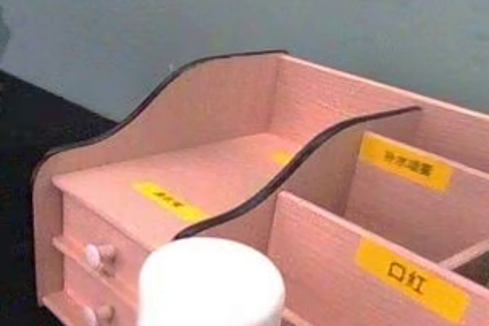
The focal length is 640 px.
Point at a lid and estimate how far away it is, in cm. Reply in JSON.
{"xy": [210, 291], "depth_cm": 14.7}
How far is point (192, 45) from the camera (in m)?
0.588
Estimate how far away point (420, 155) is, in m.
0.301
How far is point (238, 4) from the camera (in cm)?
53.5
